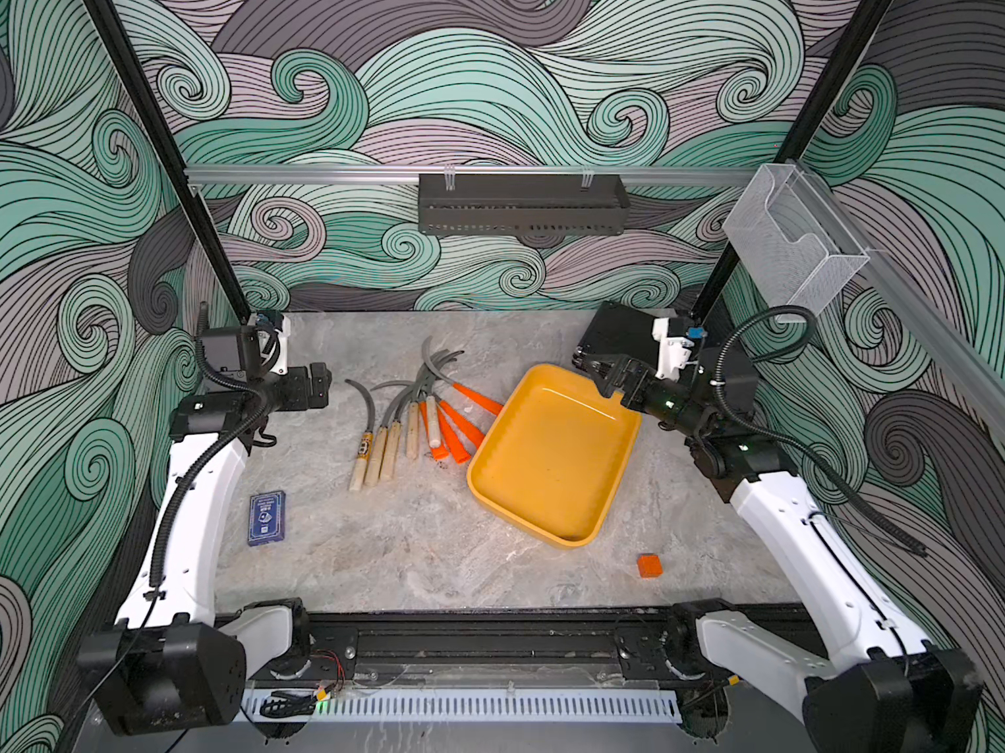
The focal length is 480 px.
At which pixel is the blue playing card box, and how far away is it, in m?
(267, 509), 0.884 m
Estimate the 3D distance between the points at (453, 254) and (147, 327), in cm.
65.3
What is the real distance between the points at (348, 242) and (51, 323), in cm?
59.0
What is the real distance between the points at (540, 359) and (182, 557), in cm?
87.0
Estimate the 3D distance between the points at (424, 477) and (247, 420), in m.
0.480
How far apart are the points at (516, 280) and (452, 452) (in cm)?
48.1
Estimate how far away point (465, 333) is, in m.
1.200
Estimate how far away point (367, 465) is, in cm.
94.9
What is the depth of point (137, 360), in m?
0.868
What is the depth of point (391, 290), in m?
1.216
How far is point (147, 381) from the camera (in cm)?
89.5
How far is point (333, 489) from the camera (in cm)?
92.9
